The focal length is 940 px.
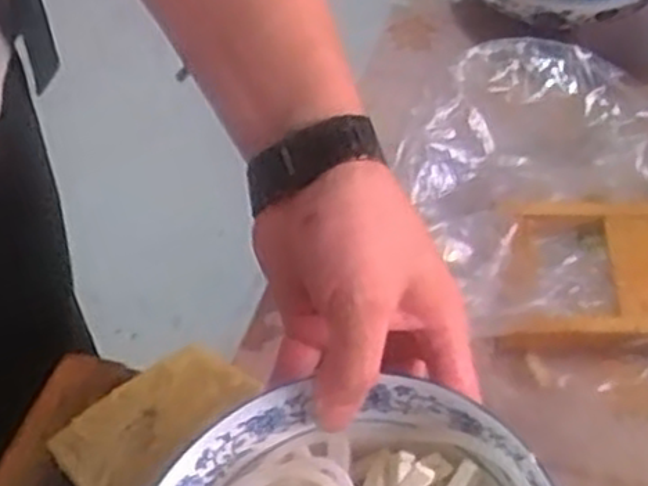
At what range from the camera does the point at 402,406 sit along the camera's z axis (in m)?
0.428

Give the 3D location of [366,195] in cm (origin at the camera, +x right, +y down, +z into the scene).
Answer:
(2.0, -2.1, 41.1)

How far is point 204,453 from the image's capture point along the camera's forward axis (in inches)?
16.54

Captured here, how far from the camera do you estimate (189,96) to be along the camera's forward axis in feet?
2.195

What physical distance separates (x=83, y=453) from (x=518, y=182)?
344mm

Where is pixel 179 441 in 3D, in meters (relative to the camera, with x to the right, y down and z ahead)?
(-0.070, 0.099, 0.486)

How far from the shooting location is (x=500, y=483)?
1.360ft

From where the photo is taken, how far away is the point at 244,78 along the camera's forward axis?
42.9 centimetres

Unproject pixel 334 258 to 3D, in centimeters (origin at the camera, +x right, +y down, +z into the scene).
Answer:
(0.6, 0.6, 40.2)

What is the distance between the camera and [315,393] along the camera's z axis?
1.402 ft

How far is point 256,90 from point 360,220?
78 mm

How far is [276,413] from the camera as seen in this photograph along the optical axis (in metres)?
0.429

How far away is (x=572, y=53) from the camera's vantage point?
0.624 metres

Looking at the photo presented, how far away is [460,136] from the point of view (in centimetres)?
60.6

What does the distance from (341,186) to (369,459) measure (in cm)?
12.7

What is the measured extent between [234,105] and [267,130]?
0.074 ft

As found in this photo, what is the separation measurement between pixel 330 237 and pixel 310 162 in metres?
0.036
